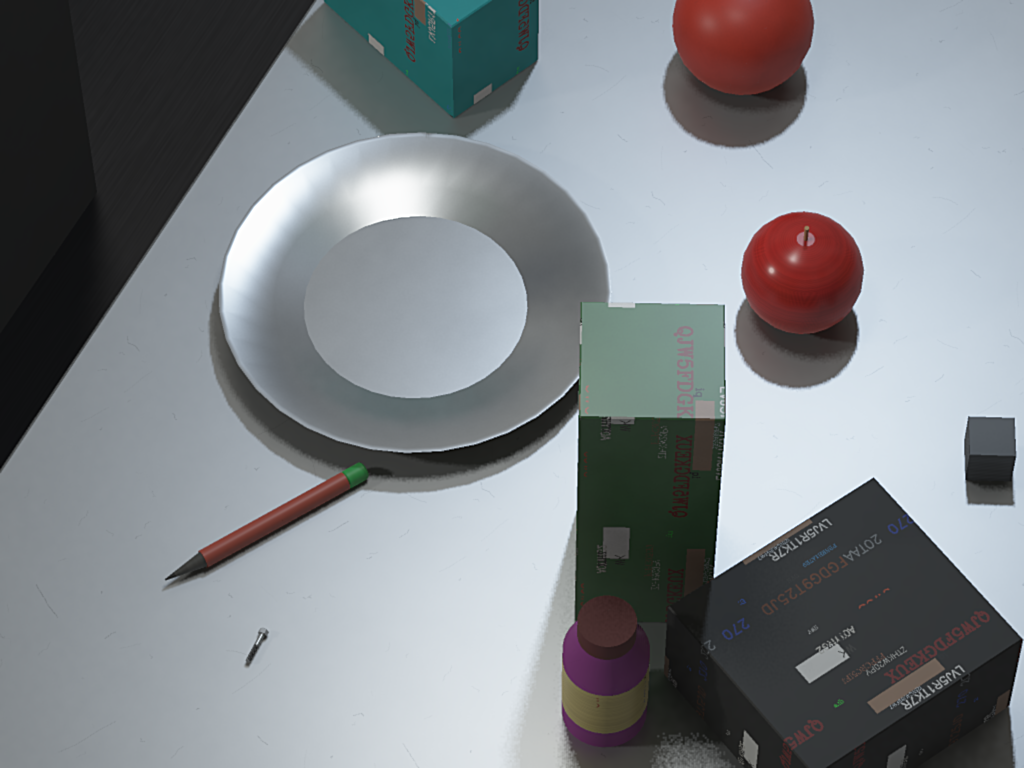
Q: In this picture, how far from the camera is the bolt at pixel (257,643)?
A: 6.8 feet
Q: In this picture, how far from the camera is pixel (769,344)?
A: 7.1 feet
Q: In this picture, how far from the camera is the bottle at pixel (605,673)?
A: 6.5 feet
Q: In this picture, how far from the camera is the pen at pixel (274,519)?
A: 6.9 feet
